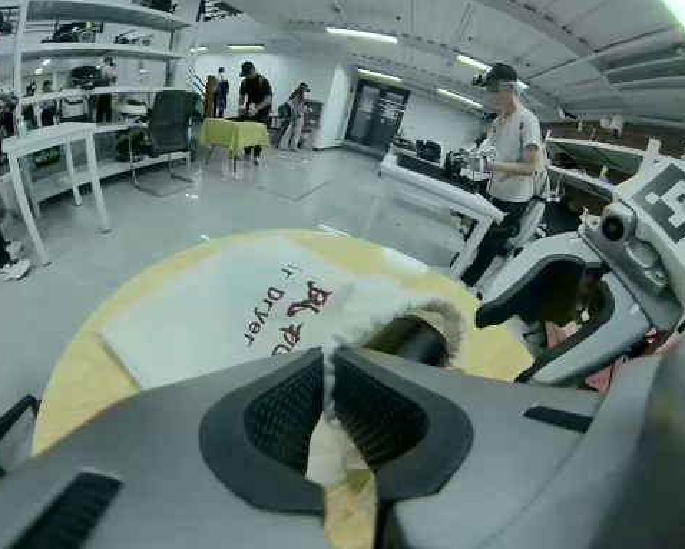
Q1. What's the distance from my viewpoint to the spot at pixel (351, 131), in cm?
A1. 546.7

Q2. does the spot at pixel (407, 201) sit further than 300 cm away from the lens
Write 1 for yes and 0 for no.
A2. 0

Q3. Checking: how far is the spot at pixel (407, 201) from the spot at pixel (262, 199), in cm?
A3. 158.6

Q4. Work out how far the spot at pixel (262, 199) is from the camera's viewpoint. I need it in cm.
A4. 217.7

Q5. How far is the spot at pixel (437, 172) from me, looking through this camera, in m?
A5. 1.045

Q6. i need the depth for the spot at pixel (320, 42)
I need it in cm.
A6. 341.9

